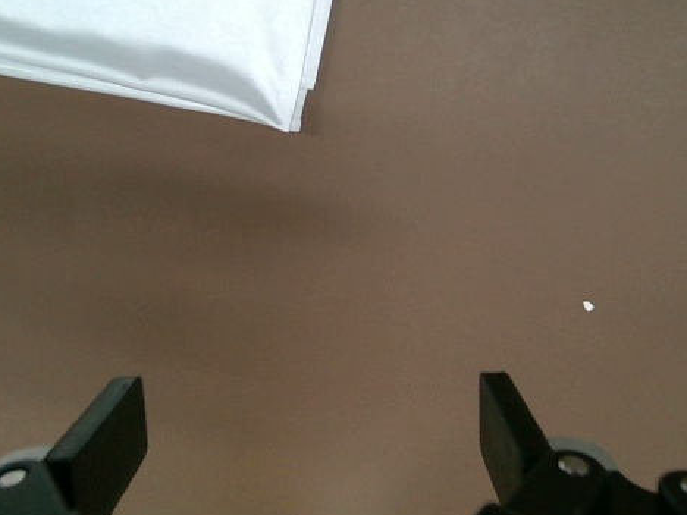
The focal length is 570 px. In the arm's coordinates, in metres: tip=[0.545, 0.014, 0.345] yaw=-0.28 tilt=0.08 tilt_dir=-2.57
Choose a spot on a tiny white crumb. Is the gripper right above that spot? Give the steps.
Tiny white crumb: pixel (589, 305)
Going straight down, the gripper lands at: (355, 174)
Error right in the picture: about 0.213 m
Error up in the picture: about -0.125 m
Picture right, in the arm's axes = (cos(yaw), sin(yaw)) = (cos(-0.28), sin(-0.28)) = (0.961, -0.276)
Picture up, in the arm's axes = (-sin(yaw), cos(yaw)) = (0.276, 0.961)
Move = error right * picture right + error up * picture up = 0.213 * (0.961, -0.276) + (-0.125) * (0.276, 0.961) = (0.170, -0.179) m
New position = tip + move = (0.545, 0.014) + (0.170, -0.179) = (0.715, -0.165) m
Distance to move = sqrt(0.170^2 + (-0.179)^2) = 0.247 m
Lined up (within 0.02 m)? 0.247 >= 0.02, so no
